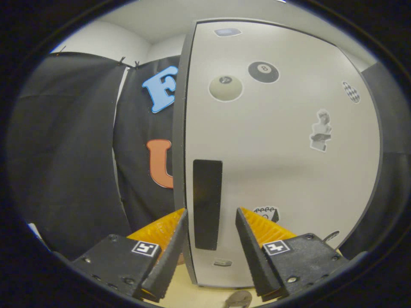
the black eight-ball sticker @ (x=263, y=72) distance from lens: 172 mm
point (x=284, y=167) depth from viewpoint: 174 mm
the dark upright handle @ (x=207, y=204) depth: 198 mm
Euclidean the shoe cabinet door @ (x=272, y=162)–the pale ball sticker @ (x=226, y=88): 146 mm
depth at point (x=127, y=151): 783 mm
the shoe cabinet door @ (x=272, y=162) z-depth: 178 mm
